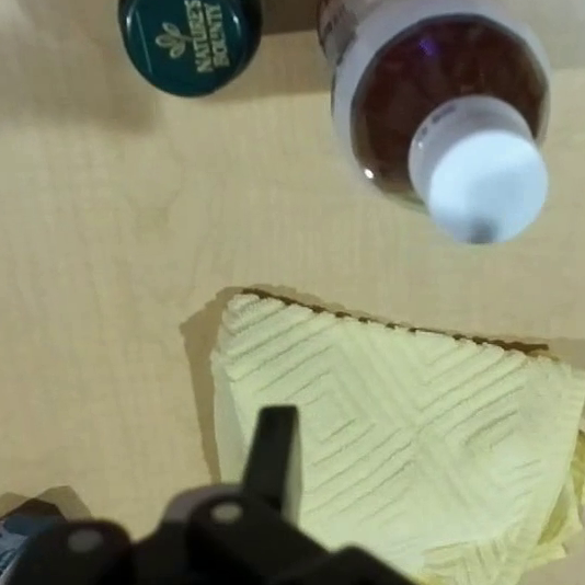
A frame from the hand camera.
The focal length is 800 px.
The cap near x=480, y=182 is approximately 29 mm in width.
